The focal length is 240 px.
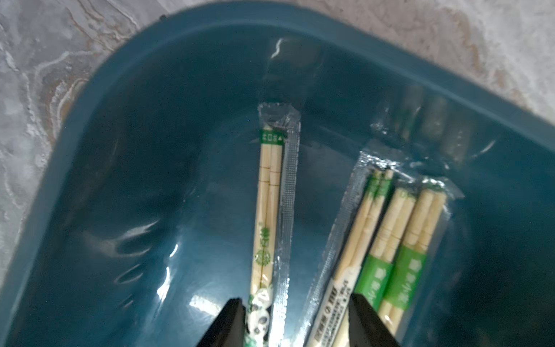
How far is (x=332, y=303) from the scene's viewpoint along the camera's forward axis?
0.12 metres

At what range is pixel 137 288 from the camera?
0.13 m

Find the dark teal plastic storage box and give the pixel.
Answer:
[188, 44]

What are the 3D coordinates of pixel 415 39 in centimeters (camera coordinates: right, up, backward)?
(6.8, 6.1, -11.2)

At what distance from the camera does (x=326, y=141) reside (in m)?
0.12

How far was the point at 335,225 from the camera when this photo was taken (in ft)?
0.40

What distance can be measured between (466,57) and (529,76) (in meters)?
0.03

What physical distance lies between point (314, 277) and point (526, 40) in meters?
0.15

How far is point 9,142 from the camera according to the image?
5.16 inches

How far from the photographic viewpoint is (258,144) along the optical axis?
0.399ft

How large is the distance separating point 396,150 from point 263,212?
7.2 centimetres

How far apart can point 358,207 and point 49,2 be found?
0.18m

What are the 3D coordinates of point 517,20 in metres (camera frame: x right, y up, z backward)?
(0.117, 0.070, -0.108)

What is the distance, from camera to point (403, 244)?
116 millimetres

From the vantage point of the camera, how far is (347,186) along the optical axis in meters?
0.12
